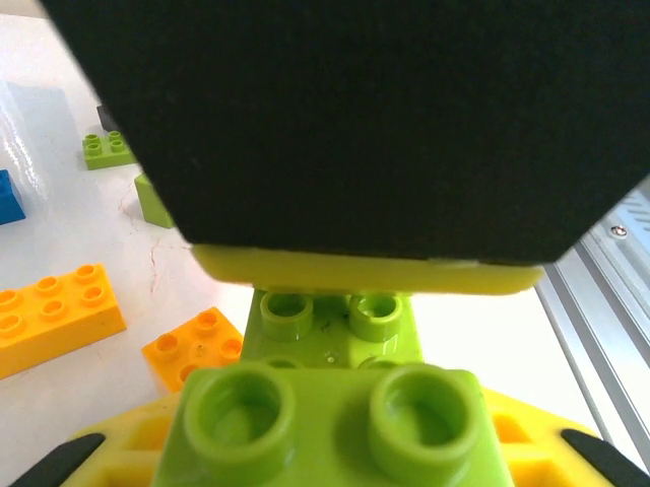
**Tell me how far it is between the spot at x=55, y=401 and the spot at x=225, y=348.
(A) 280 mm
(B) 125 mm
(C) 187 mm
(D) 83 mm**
D

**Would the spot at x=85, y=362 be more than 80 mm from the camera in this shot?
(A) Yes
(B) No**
A

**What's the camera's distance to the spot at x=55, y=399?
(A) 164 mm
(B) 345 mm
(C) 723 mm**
A

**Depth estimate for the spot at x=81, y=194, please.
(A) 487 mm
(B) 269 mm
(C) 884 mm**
B

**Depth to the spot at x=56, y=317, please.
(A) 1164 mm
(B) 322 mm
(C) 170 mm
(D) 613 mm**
C

